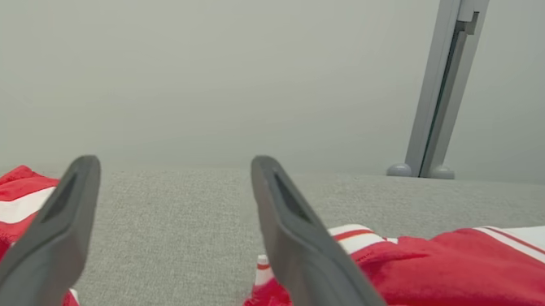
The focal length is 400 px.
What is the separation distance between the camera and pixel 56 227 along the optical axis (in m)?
0.07

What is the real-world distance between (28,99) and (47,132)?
75 millimetres

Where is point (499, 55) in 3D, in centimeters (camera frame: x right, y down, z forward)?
(34.5, -15.1, 68.3)

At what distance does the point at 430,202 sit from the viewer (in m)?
0.41

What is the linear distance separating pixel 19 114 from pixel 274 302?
2.274 feet

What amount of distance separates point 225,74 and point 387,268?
504mm

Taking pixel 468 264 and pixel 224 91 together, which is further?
pixel 224 91

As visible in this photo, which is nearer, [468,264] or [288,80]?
[468,264]

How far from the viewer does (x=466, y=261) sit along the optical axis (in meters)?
0.24

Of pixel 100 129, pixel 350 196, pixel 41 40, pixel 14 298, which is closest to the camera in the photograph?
pixel 14 298

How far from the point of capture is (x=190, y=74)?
680 mm

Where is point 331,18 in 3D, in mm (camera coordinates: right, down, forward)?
(91, -211, 648)

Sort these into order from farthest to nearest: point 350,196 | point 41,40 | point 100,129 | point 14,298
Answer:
point 100,129 > point 41,40 > point 350,196 > point 14,298

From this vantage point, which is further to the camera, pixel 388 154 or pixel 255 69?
pixel 388 154

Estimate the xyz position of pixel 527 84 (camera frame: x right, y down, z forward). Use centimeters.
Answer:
(39.4, -10.9, 70.3)

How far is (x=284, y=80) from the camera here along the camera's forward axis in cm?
68.9

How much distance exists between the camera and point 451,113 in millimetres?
724

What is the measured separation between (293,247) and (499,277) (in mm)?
199

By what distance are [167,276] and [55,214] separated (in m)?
0.22

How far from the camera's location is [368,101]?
70.9 cm

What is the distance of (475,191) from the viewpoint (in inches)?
17.57

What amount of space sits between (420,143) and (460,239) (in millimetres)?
442

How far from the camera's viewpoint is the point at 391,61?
681 mm
